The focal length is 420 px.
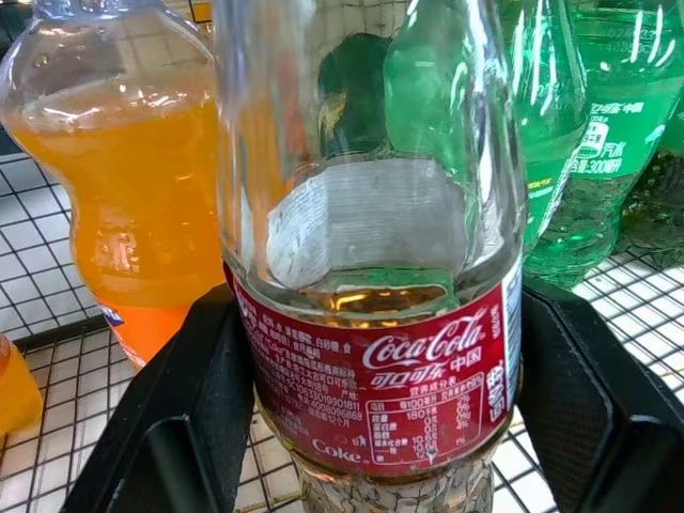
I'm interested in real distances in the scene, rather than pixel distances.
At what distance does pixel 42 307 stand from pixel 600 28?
254mm

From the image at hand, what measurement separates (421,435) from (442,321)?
1.9 centimetres

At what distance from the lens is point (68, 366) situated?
189 millimetres

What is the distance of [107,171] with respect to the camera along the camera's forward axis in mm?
98

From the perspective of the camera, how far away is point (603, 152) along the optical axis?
0.15 meters

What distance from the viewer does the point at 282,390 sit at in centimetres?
6.9

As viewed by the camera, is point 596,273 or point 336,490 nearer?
point 336,490

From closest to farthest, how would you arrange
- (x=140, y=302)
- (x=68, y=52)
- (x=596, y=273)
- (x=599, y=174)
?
1. (x=68, y=52)
2. (x=140, y=302)
3. (x=599, y=174)
4. (x=596, y=273)

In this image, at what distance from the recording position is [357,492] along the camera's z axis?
0.237 feet

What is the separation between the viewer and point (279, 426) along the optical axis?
7.5 centimetres

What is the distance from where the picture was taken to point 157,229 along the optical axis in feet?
0.35

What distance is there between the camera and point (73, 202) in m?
0.11

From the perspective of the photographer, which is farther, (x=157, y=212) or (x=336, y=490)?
(x=157, y=212)

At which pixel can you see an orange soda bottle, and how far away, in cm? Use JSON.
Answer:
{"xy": [119, 182], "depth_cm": 10.0}

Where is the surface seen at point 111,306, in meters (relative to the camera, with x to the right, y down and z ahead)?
(-0.065, 0.013, 0.119)

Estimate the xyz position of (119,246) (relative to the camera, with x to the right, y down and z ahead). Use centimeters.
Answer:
(-5.7, -0.4, 10.8)

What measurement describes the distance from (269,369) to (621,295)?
0.668 feet
